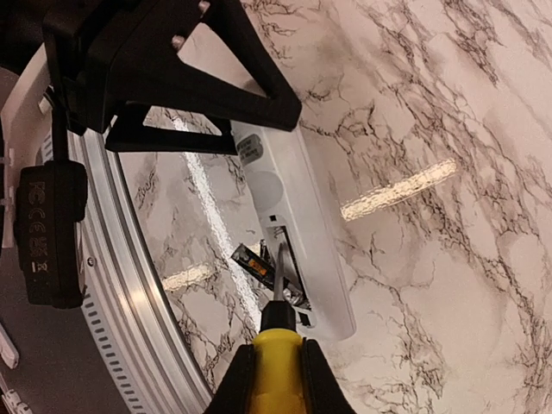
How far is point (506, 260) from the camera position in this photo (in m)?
0.21

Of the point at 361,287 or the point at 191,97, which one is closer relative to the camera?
the point at 191,97

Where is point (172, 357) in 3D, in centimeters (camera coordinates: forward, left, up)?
(27.1, 10.1, -15.9)

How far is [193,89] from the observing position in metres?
0.09

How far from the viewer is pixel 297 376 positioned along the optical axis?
0.08 m

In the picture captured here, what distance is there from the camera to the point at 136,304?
11.06 inches

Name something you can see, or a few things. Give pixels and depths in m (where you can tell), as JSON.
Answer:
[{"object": "lifted battery", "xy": [254, 259]}, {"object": "remote", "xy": [302, 198], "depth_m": 0.130}, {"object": "aluminium frame rail", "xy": [129, 285], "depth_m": 0.283}]

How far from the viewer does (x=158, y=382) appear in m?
0.27

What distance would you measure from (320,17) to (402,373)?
0.35 metres

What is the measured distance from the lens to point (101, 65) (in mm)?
73

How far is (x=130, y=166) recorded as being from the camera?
28.7cm

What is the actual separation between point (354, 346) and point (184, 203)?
0.20 m

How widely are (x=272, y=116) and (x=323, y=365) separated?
93 mm

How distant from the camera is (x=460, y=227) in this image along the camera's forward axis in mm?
221

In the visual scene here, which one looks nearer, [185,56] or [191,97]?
[191,97]

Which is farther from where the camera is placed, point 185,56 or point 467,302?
point 185,56

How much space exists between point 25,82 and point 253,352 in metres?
0.12

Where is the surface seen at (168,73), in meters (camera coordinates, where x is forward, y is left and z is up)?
(0.084, 0.031, 0.041)
